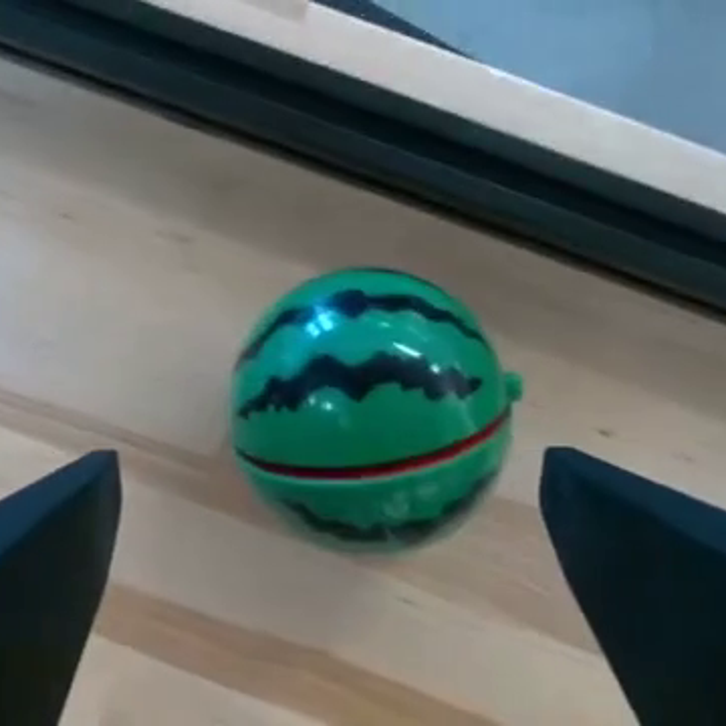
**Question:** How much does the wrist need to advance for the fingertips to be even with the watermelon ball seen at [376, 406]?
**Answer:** 0.012 m

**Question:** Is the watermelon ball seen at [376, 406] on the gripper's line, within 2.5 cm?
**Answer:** Yes

